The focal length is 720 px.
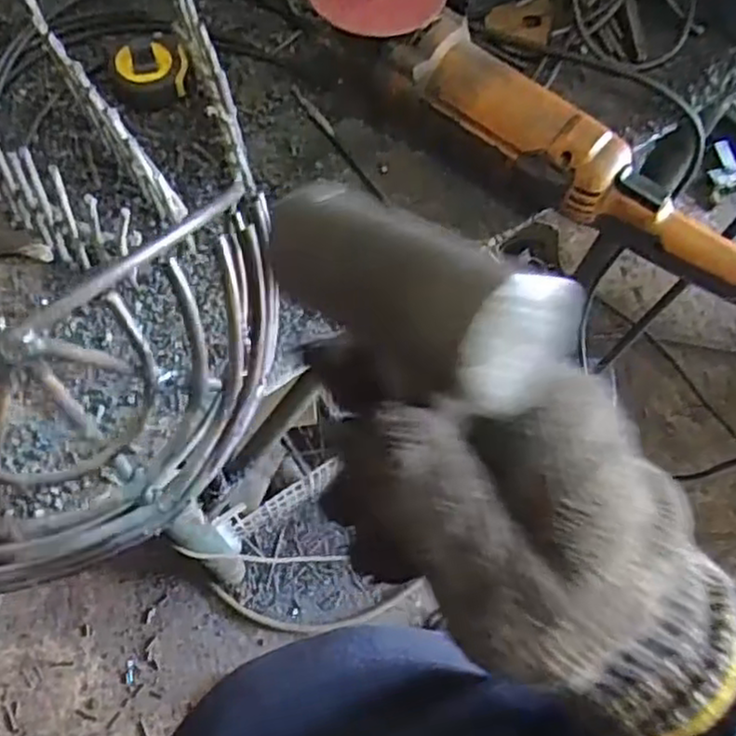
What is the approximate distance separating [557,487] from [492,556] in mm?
26

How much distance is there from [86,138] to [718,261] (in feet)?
1.530

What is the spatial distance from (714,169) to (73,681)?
1663mm

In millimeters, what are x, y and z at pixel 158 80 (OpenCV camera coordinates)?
(-158, -216, 549)

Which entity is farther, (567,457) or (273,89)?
(273,89)

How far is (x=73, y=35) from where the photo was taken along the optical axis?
591 millimetres

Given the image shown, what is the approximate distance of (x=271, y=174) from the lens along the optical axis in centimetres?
55.4

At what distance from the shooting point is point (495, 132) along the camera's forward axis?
50.7 cm

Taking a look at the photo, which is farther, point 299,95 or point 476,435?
point 299,95

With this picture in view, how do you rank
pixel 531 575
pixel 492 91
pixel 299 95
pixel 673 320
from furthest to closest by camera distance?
pixel 673 320, pixel 299 95, pixel 492 91, pixel 531 575

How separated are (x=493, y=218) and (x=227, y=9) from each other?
288 mm

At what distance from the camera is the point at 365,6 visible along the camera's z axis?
51.1 cm

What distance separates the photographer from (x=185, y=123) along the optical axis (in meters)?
0.566

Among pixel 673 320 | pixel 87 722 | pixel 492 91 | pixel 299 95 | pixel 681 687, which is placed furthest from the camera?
pixel 673 320

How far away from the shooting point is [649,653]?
211mm

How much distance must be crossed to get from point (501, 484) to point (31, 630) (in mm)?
1299

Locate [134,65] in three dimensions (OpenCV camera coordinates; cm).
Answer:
(-17.6, -22.7, 54.9)

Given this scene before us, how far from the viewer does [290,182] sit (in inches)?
21.93

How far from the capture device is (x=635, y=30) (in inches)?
23.75

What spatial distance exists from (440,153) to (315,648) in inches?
14.94

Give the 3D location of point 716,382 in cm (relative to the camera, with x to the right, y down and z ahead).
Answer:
(71.0, 3.2, 147.4)

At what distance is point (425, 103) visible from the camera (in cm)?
52.8
